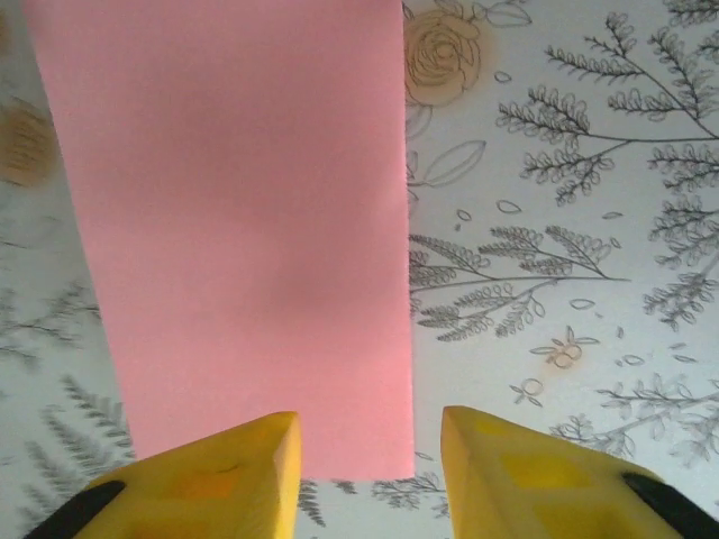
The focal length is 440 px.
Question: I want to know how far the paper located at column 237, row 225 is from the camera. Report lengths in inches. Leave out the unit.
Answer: 5.4

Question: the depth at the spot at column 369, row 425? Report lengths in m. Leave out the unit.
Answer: 0.148

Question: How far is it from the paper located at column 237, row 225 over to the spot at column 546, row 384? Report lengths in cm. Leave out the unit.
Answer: 11.0

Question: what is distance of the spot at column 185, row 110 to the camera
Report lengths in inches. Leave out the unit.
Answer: 5.2

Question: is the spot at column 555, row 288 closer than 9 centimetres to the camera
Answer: No

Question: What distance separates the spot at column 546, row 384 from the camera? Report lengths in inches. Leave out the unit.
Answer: 5.5

